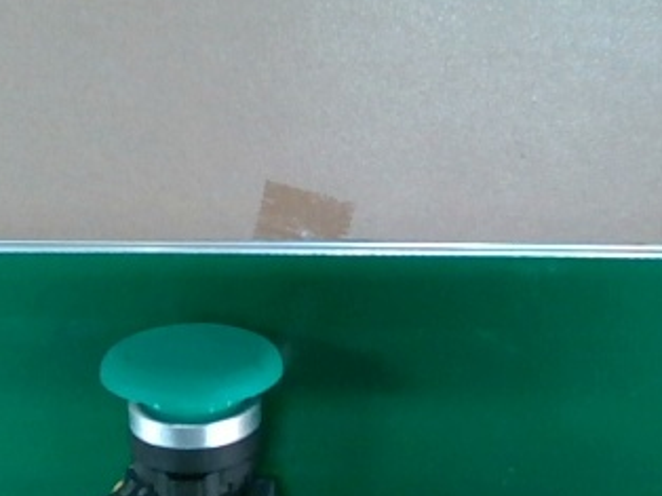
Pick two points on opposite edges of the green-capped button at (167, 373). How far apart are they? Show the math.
Real span ≈ 3.9 cm
Edges: (102, 373), (281, 373)
Span in pixels = 281 − 102 = 179 px
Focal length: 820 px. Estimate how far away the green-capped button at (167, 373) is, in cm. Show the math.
Depth = focal length × real span ÷ span in pixels = 820 × 3.9 ÷ 179 = 17.9 cm
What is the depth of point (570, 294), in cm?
18.6
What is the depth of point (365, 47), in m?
0.248
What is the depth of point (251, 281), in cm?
19.2
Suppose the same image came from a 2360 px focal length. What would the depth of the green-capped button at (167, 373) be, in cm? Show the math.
Depth = focal length × real span ÷ span in pixels = 2360 × 3.9 ÷ 179 = 51.4 cm
